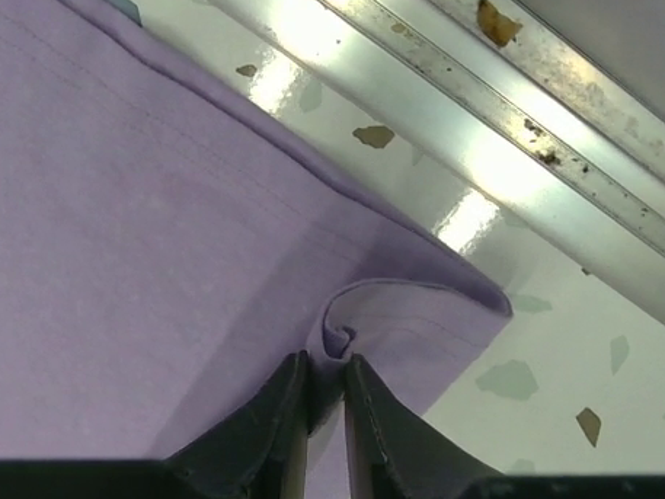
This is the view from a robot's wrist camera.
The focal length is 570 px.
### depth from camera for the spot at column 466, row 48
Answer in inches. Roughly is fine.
It's about 8 inches away.

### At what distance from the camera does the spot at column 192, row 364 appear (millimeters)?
It's 215 millimeters away.

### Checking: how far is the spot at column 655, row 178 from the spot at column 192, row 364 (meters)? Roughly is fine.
Roughly 0.19 meters in a straight line.

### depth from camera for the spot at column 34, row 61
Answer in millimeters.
Looks like 183 millimeters.

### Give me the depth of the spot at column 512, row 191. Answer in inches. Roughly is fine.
Around 8 inches.

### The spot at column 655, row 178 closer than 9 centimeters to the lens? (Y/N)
N

